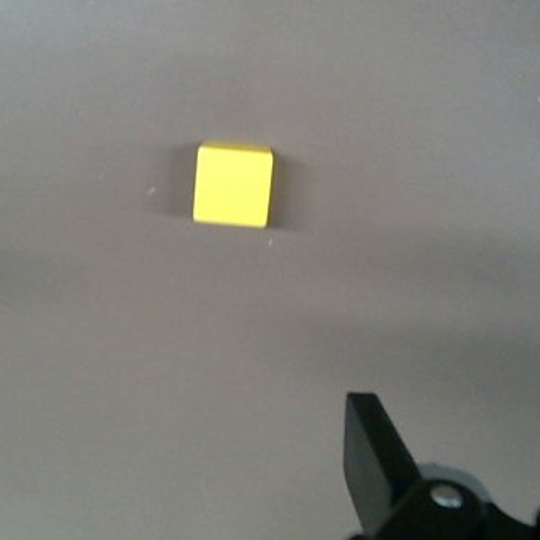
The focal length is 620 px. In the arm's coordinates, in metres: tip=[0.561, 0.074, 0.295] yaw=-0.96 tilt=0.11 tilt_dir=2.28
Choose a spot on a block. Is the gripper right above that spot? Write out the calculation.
Block: at (233, 187)
Where the gripper would land: (232, 225)
Error right in the picture ~ 0.001 m
Error up in the picture ~ 0.026 m
Picture right, in the arm's axes = (cos(yaw), sin(yaw)) = (cos(-0.96), sin(-0.96)) = (0.574, -0.819)
Picture up, in the arm's axes = (-sin(yaw), cos(yaw)) = (0.819, 0.574)
Move = error right * picture right + error up * picture up = 0.001 * (0.574, -0.819) + 0.026 * (0.819, 0.574) = (0.022, 0.014) m
New position = tip + move = (0.561, 0.074) + (0.022, 0.014) = (0.583, 0.088) m
Length of the move = sqrt(0.022**2 + 0.014**2) = 0.026 m
Lined up (within 0.02 m)? 0.026 >= 0.02, so no
